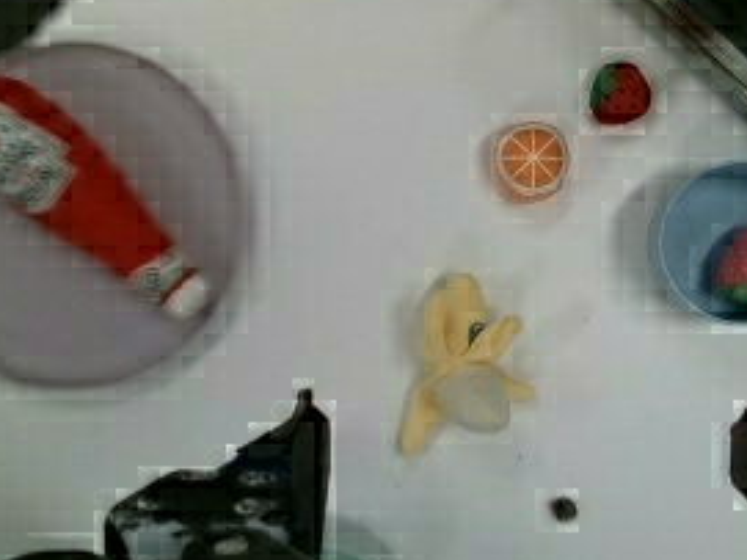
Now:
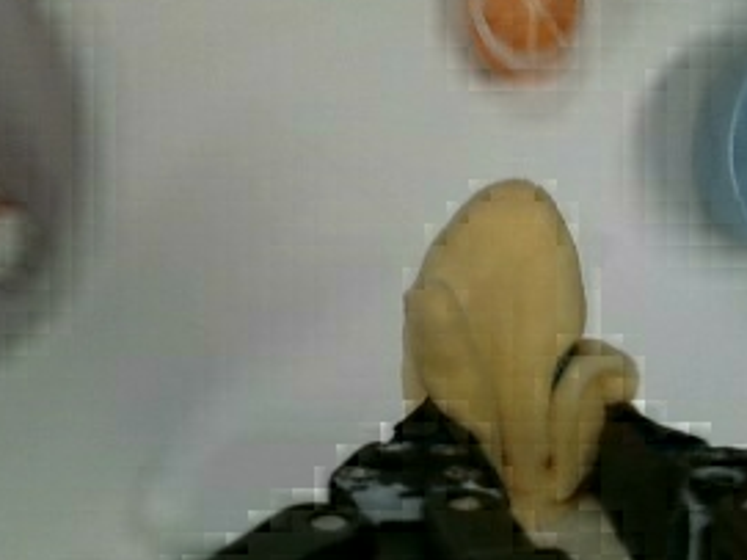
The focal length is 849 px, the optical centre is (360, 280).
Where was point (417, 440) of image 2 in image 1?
on the gripper
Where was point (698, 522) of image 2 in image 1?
on the gripper
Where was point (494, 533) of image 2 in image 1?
on the gripper
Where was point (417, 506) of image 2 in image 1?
on the gripper
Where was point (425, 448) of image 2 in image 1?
on the gripper
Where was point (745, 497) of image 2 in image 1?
on the gripper
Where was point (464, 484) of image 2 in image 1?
on the gripper
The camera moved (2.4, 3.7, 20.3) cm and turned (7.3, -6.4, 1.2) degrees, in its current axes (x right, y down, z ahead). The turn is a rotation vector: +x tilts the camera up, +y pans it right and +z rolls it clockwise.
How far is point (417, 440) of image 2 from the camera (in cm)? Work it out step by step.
Same point in image 1: it moves with the camera, so can't triangulate
Depth by eye ≈ 14.0 cm
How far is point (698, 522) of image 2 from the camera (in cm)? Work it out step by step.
Same point in image 1: it moves with the camera, so can't triangulate
Depth by eye ≈ 12.0 cm
